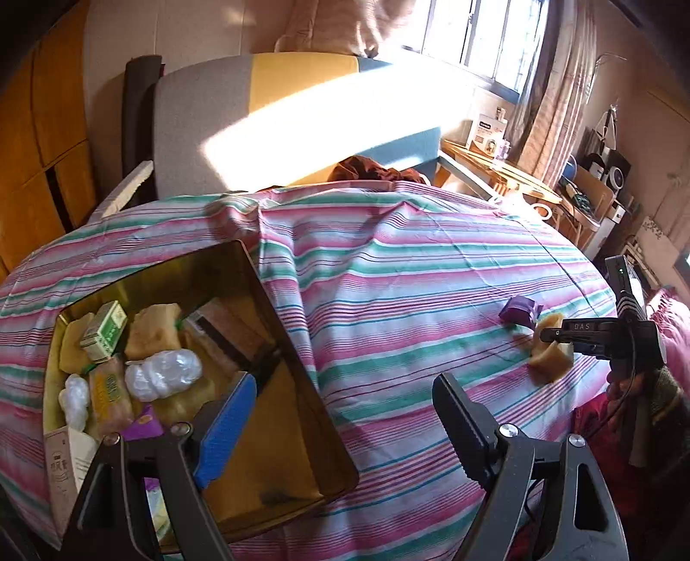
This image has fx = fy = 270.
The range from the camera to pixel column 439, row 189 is 541 mm.
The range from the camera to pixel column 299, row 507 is 162 mm.
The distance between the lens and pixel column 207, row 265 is 285 mm.
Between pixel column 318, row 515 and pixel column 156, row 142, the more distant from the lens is pixel column 156, row 142.
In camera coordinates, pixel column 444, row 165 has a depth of 926 mm.
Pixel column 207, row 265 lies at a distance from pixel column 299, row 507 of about 271 mm.
